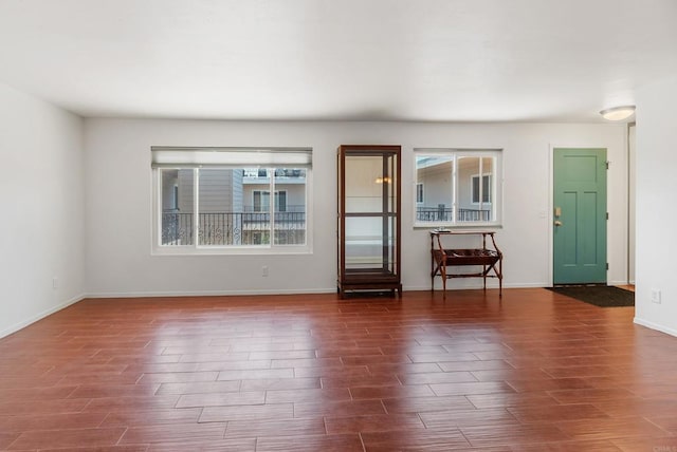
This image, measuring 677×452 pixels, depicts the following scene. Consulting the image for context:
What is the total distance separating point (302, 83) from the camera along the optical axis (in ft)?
13.3

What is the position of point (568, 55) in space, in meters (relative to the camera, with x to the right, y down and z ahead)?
(1.74, -1.29, 3.36)

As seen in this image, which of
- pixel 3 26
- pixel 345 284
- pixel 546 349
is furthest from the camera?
pixel 345 284

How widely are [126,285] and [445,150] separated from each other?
14.9 ft

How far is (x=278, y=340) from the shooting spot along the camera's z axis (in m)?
3.78

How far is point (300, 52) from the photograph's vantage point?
10.6ft

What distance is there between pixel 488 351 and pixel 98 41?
3.61m

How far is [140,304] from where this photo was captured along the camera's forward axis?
17.1 feet

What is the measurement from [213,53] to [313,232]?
2.98 metres

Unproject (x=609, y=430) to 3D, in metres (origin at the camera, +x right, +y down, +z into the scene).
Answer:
(1.36, 1.03, 2.24)

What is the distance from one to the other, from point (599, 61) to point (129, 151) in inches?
203

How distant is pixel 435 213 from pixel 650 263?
2.60 metres

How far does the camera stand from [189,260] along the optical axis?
18.8 ft

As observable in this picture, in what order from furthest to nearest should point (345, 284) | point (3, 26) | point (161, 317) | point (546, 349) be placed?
point (345, 284)
point (161, 317)
point (546, 349)
point (3, 26)

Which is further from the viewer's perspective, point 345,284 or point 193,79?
point 345,284

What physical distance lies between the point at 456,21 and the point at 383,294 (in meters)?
3.72

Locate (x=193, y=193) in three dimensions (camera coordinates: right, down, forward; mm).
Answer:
(-1918, -425, 5867)

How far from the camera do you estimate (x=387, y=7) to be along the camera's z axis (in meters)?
2.53

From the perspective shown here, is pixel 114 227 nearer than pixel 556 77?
No

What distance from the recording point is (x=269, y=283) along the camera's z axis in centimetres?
582

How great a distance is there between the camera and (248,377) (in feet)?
9.72

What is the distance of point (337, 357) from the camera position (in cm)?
335

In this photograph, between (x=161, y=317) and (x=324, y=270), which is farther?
(x=324, y=270)
